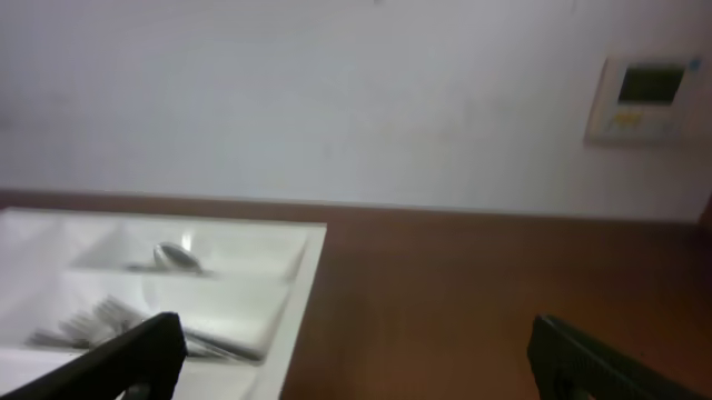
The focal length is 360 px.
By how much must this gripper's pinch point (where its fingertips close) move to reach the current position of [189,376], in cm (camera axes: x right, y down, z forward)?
(-11.6, 9.2, 16.1)

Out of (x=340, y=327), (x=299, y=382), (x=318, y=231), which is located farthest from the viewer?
(x=318, y=231)

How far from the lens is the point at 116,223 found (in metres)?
0.457

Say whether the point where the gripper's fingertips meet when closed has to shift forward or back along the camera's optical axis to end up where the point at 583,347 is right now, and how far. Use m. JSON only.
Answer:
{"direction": "back", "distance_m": 0.022}

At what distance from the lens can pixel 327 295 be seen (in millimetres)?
415

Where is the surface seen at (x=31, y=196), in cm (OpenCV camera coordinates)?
(-58.0, -0.4, 64.5)

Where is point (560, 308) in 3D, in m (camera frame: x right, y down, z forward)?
(0.233, 0.124, 0.403)

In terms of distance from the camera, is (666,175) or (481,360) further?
(666,175)

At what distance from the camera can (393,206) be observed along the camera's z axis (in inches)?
25.29

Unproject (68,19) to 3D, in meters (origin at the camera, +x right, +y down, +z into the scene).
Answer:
(-0.445, -0.281, 0.560)

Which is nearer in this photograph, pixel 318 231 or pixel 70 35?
pixel 318 231

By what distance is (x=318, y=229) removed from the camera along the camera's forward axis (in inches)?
17.84

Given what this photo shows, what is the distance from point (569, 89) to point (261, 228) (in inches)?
19.61

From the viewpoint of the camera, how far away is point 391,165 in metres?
0.614

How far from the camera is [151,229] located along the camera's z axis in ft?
1.488

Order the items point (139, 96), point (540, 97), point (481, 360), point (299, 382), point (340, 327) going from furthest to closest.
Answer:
point (139, 96), point (540, 97), point (340, 327), point (481, 360), point (299, 382)

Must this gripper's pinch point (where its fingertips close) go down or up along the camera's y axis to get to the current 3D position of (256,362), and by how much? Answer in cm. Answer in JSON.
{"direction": "down", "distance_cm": 10.9}

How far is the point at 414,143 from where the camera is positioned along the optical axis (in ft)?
1.959

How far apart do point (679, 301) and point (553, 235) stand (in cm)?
17.1

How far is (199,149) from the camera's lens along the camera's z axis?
626mm

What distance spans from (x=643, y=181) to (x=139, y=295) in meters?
0.748

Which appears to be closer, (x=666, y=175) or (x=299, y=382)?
(x=299, y=382)

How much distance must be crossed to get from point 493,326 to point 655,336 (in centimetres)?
16.5

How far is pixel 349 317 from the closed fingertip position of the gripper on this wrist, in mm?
300

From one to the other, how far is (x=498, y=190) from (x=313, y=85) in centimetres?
35.8

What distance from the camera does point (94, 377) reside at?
6.4 cm

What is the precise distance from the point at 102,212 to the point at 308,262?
420mm
